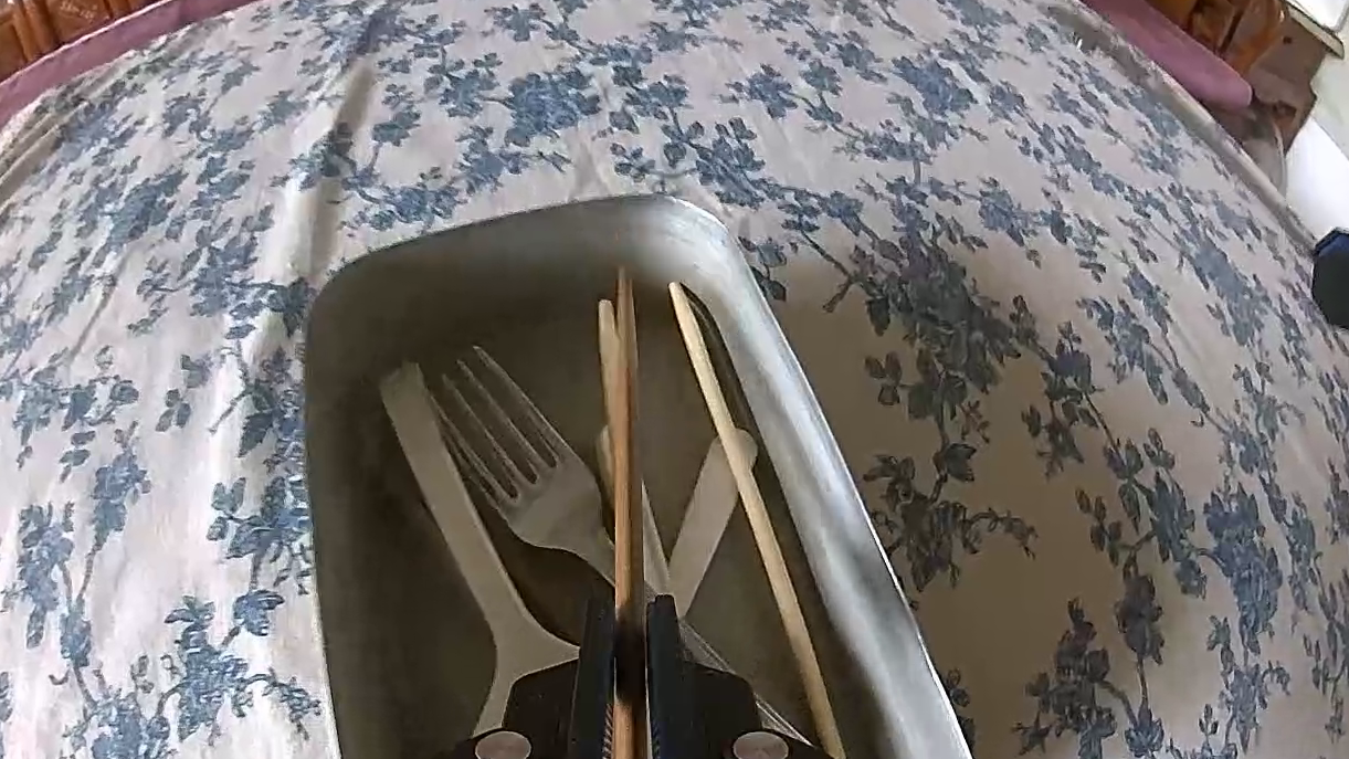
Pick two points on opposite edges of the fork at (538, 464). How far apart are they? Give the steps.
Physical span ≈ 2.7 cm
Edge pixels: (492, 505), (566, 441)
Span in the image = sqrt((566 - 492)^2 + (505 - 441)^2) = 98 px
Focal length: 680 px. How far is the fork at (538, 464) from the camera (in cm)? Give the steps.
Depth = focal length * physical span / span in the image = 680 * 2.7 / 98 = 18.7 cm
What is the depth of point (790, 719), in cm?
16.8
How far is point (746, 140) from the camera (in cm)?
29.4
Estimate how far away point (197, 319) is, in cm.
23.9
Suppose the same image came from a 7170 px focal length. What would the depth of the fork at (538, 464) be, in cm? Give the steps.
Depth = focal length * physical span / span in the image = 7170 * 2.7 / 98 = 197.5 cm
